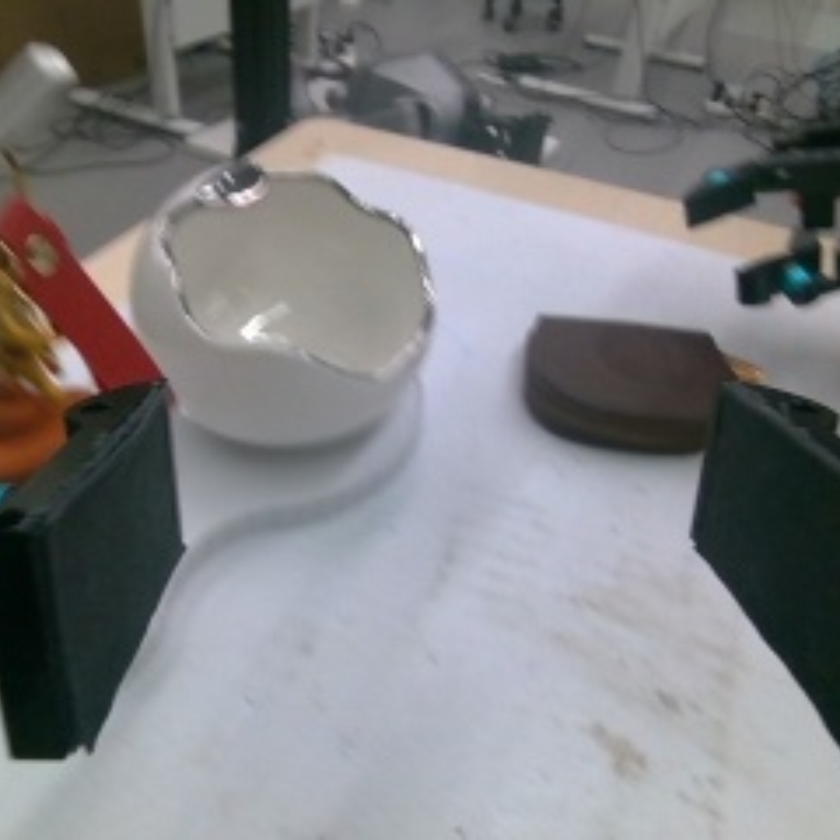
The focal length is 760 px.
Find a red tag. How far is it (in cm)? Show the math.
Position in the image: (54, 278)
Edge pixels: (46, 316), (92, 283)
Size in pixels = sqrt((92 - 46)^2 + (316 - 283)^2) = 57 px
True size: about 1.4 cm
Distance from the camera = focal length * true size / size in pixels = 760 * 1.4 / 57 = 18.7 cm
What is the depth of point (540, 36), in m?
3.12
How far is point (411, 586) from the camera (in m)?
0.32
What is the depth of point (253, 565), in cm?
31.7
